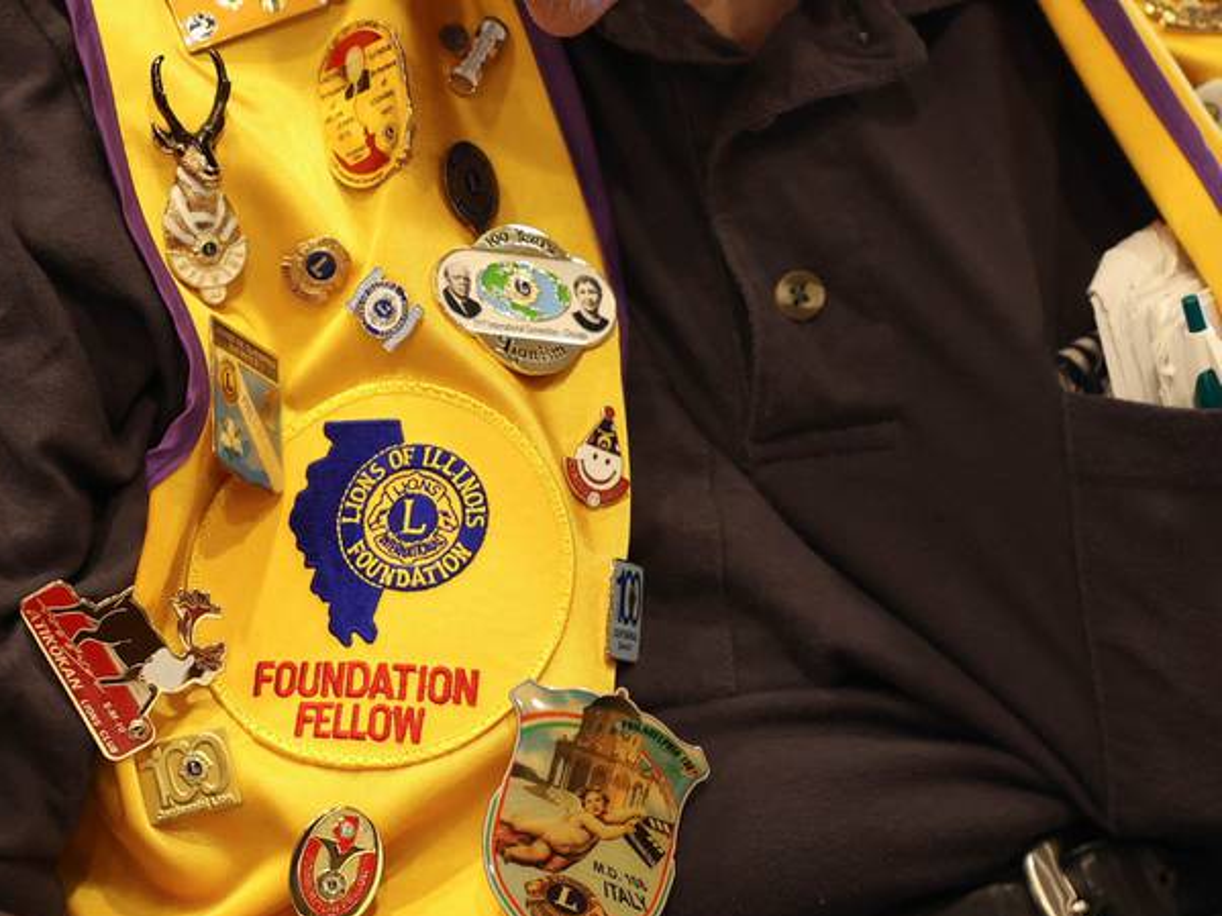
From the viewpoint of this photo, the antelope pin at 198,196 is 66.9 cm away.
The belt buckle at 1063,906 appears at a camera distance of 69.8 cm.
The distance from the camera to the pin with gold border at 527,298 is 69.5 cm.
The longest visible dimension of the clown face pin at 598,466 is 2.7 cm.
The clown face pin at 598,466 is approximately 1.6 cm in width.
